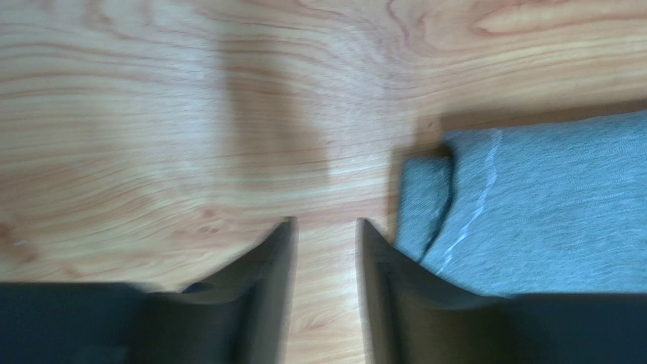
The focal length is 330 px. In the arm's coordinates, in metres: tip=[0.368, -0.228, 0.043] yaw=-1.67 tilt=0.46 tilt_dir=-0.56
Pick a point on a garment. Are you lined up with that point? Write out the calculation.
Garment: pixel (524, 209)
Where the gripper would land: (314, 194)
Error right in the image ≈ 0.127 m
Error up in the image ≈ -0.017 m
Image right, in the arm's axes = (cos(yaw), sin(yaw)) = (cos(-1.67), sin(-1.67)) = (-0.099, -0.995)
Image up, in the arm's axes = (-sin(yaw), cos(yaw)) = (0.995, -0.099)
Move = error right × image right + error up × image up = 0.127 × (-0.099, -0.995) + (-0.017) × (0.995, -0.099) = (-0.029, -0.125) m
Target = tip + move = (0.368, -0.228) + (-0.029, -0.125) = (0.339, -0.353) m
Length of the move = √((-0.029)² + (-0.125)²) = 0.128 m
Lined up (within 0.02 m)? 0.128 ≥ 0.02, so no
